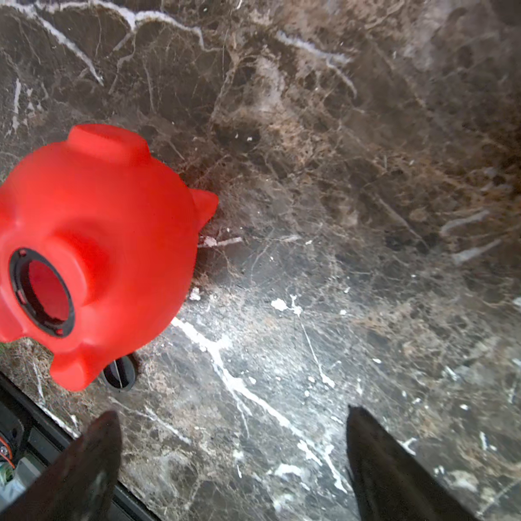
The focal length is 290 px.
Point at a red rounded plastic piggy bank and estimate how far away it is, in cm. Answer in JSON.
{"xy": [91, 221], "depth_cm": 12.1}
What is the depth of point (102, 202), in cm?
12.4
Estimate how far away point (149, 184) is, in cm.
13.7
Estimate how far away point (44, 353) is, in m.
0.281
